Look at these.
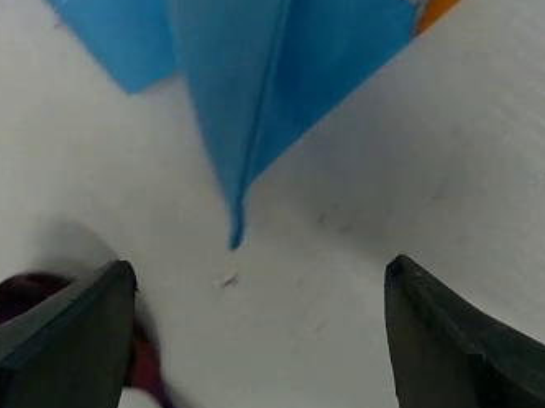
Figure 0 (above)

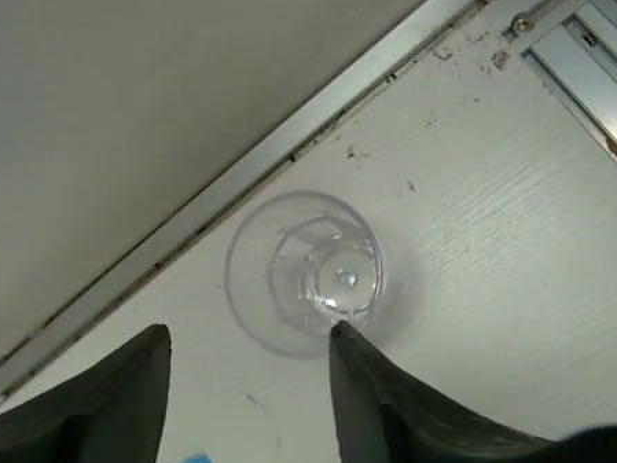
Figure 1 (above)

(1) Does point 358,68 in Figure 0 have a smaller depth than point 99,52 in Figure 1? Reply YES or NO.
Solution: YES
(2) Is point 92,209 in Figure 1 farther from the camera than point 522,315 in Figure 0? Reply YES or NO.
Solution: YES
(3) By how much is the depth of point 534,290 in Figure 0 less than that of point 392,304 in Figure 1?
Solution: 18.9 centimeters
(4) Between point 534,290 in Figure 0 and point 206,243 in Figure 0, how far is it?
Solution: about 8.7 centimeters
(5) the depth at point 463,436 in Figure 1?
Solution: about 7.4 centimeters
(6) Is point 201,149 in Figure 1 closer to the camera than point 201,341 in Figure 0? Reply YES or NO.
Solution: NO
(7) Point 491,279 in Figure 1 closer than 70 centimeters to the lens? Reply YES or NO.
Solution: YES
